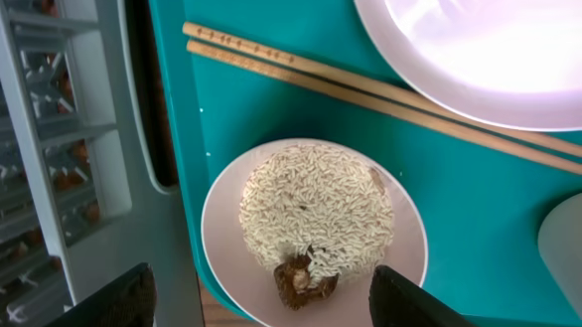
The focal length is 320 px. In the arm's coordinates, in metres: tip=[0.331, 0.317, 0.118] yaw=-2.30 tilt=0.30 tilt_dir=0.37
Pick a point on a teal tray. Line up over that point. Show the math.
Teal tray: pixel (486, 194)
Where the gripper would land: (310, 172)
Gap right in the image ≈ 0.099 m
Gap up in the image ≈ -0.007 m
Image right, in the arm's axes = (cos(yaw), sin(yaw)) = (cos(-2.30), sin(-2.30)) = (-0.666, -0.746)
Image up, in the arm's axes = (-sin(yaw), cos(yaw)) = (0.746, -0.666)
Move = gap right × image right + gap up × image up = 0.099 × (-0.666, -0.746) + (-0.007) × (0.746, -0.666) = (-0.071, -0.069) m
Goal = tip + move = (0.331, 0.317) + (-0.071, -0.069) = (0.260, 0.248) m
Length of the move = √((-0.071)² + (-0.069)²) = 0.099 m
Lined up before the move (within 0.02 m)? 0.099 ≥ 0.02, so no
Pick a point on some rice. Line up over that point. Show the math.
Rice: pixel (316, 204)
Where the gripper would land: (310, 172)
Gap right in the image ≈ 0.005 m
Gap up in the image ≈ -0.019 m
Image right, in the arm's axes = (cos(yaw), sin(yaw)) = (cos(-2.30), sin(-2.30)) = (-0.666, -0.746)
Image up, in the arm's axes = (-sin(yaw), cos(yaw)) = (0.746, -0.666)
Move = gap right × image right + gap up × image up = 0.005 × (-0.666, -0.746) + (-0.019) × (0.746, -0.666) = (-0.018, 0.009) m
Goal = tip + move = (0.331, 0.317) + (-0.018, 0.009) = (0.313, 0.326) m
Length of the move = √((-0.018)² + 0.009²) = 0.02012 m
Lined up before the move (within 0.02 m)? 0.02012 ≥ 0.02, so no
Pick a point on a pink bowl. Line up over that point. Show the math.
Pink bowl: pixel (334, 320)
Where the gripper would land: (310, 172)
Gap right in the image ≈ 0.022 m
Gap up in the image ≈ -0.080 m
Image right, in the arm's axes = (cos(yaw), sin(yaw)) = (cos(-2.30), sin(-2.30)) = (-0.666, -0.746)
Image up, in the arm's axes = (-sin(yaw), cos(yaw)) = (0.746, -0.666)
Move = gap right × image right + gap up × image up = 0.022 × (-0.666, -0.746) + (-0.080) × (0.746, -0.666) = (-0.074, 0.037) m
Goal = tip + move = (0.331, 0.317) + (-0.074, 0.037) = (0.257, 0.354) m
Length of the move = √((-0.074)² + 0.037²) = 0.083 m
Lined up before the move (within 0.02 m)? 0.083 ≥ 0.02, so no
